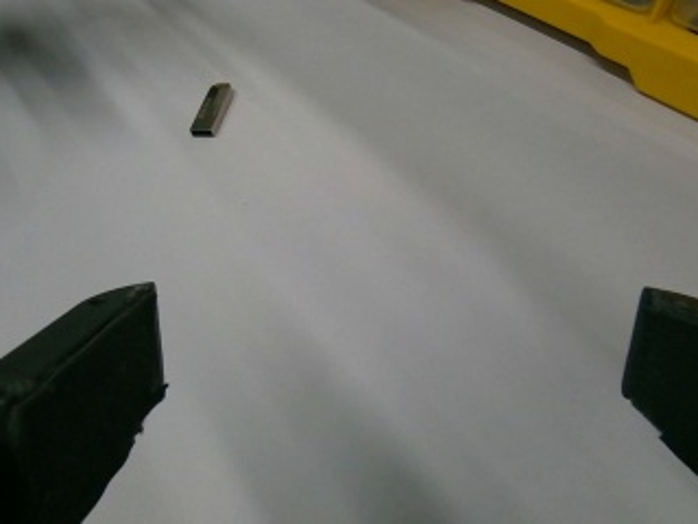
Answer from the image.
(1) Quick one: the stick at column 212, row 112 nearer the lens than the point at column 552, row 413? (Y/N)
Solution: N
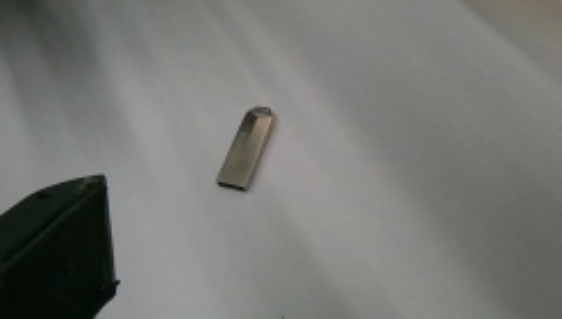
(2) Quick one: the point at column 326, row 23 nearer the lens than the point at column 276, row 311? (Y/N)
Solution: N
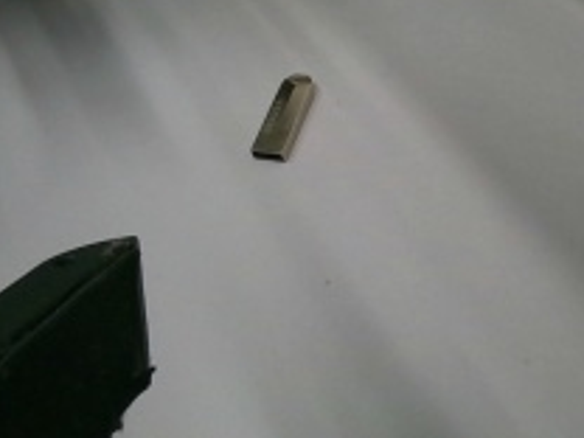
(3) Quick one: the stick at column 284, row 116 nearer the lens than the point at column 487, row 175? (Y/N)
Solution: N
